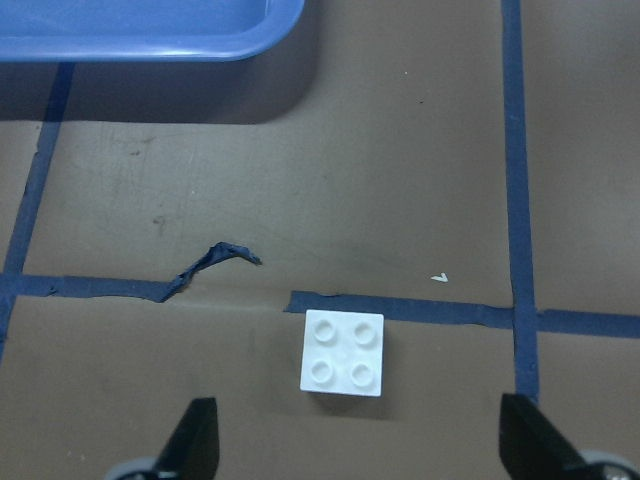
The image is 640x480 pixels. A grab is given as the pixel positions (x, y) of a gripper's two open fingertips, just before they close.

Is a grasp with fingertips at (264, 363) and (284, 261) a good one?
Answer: No

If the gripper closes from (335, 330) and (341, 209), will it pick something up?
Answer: No

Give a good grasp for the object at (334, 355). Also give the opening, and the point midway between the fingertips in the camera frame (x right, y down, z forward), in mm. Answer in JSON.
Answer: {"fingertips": [[280, 348], [407, 359]], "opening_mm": 54, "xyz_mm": [7, 50, 196]}

